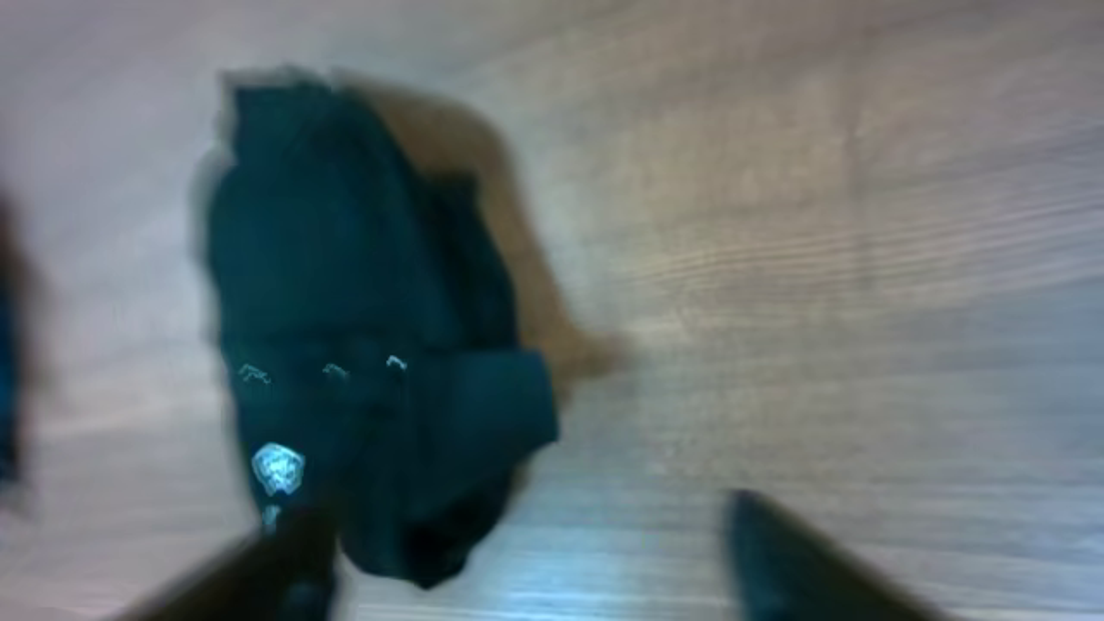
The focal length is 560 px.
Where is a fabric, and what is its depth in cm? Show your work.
Location: (392, 394)
Edges: (335, 88), (425, 588)
Size in the image = sqrt((425 - 335)^2 + (588 - 88)^2) = 508 px
Physical size ≈ 23.8 cm
Distance from the camera = focal length * physical size / size in the image = 560 * 23.8 / 508 = 26.2 cm
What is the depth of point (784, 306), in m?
0.23
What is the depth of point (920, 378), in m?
0.21
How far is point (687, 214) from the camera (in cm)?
24.6
